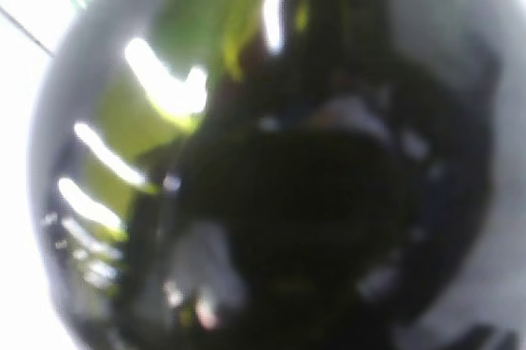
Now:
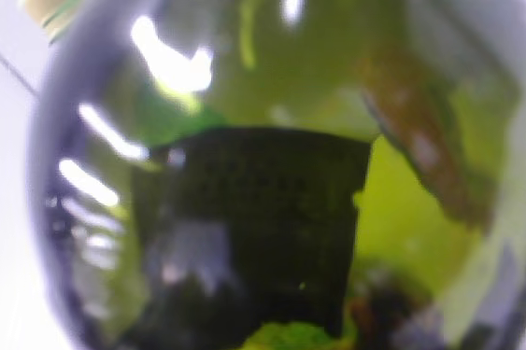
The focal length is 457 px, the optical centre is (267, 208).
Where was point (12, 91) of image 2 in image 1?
out of view
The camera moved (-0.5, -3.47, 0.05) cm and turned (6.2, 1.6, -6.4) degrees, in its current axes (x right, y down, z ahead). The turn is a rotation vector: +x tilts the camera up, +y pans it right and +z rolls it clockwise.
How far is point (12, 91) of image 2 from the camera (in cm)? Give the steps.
In image 1: out of view, so can't triangulate
Depth by eye ~ 36.9 cm
